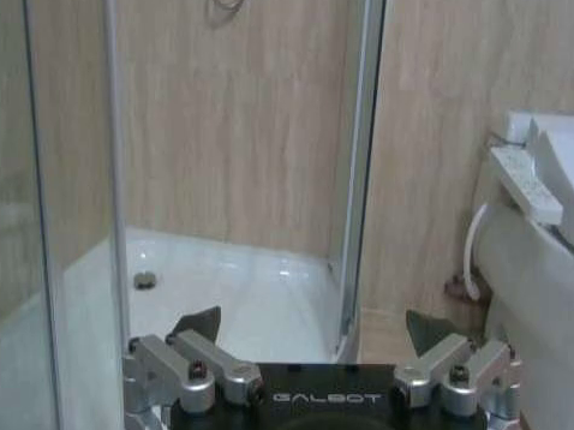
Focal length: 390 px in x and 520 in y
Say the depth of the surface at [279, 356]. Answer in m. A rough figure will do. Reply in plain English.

The surface at [279, 356] lies at roughly 1.06 m from the camera.

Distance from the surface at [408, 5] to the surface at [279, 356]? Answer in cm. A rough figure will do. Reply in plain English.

The distance separating the surface at [279, 356] and the surface at [408, 5] is roughly 89 cm.

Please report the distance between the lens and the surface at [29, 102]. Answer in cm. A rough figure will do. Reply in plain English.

In camera coordinates, the surface at [29, 102] has a depth of 57 cm.

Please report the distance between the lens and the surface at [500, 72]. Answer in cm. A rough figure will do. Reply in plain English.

From where the picture was taken, the surface at [500, 72] is about 122 cm away.

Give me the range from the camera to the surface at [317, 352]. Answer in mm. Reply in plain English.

Seen from the camera, the surface at [317, 352] lies at a depth of 1079 mm.

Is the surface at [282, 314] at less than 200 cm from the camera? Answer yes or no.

yes

